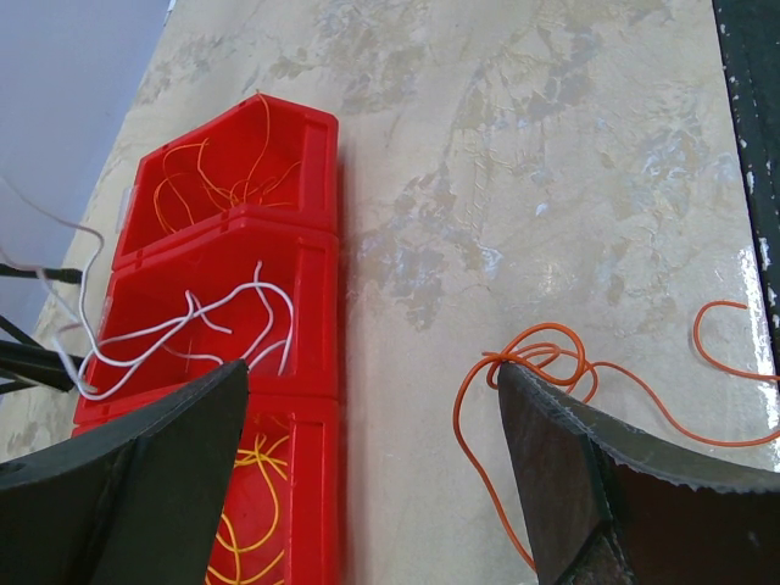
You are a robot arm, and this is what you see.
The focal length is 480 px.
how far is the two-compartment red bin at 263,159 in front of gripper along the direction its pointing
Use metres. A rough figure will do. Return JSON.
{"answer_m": 0.29}
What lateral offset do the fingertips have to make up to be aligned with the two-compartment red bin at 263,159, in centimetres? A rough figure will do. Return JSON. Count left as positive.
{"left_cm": 11}
